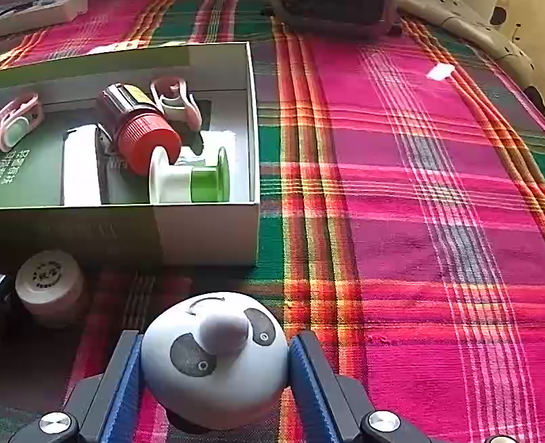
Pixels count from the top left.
<question>Can you measure the white-green spool at [189, 177] to the round white tin at [50, 284]?</question>
<answer>Approximately 0.070 metres.</answer>
<question>Distance from the round white panda toy at [216, 360] to the power strip at [3, 23]?</question>
<answer>Approximately 0.501 metres.</answer>
<question>The power strip at [3, 23] vs the white-green spool at [189, 177]: is the first one farther from the camera? Return a boolean.</question>
<answer>True</answer>
<question>The round white panda toy at [216, 360] is how far from the camera?</question>
<answer>Approximately 0.102 metres.</answer>
<question>Which is the more faraway one, the round white tin at [50, 284] or pixel [256, 335]?</question>
<answer>The round white tin at [50, 284].</answer>
<question>The red bottle at [138, 129] vs pixel [329, 412], which is nearer the lens?</question>
<answer>Pixel [329, 412].</answer>
